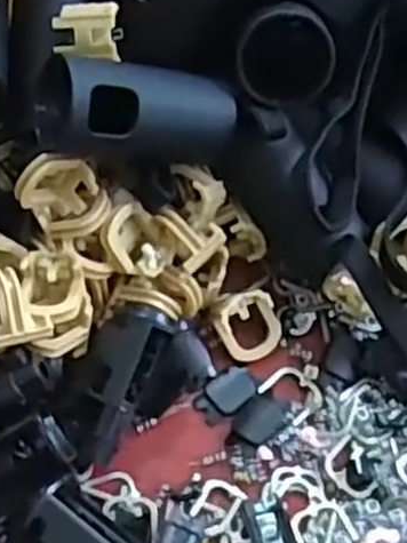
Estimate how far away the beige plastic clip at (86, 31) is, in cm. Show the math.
Opposite edges: (51, 26), (115, 26)
True span ≈ 2.1 cm
Apparent span = 115 − 51 = 64 px
Focal length ≈ 830 px
Distance from the camera = focal length × true span ÷ apparent span = 830 × 2.1 ÷ 64 = 27.2 cm
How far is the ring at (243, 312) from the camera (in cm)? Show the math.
Opposite edges: (235, 293), (259, 360)
True span ≈ 2.5 cm
Apparent span = √((259 − 235)² + (360 − 293)²) = 71 px
Distance from the camera = focal length × true span ÷ apparent span = 830 × 2.5 ÷ 71 = 29.2 cm
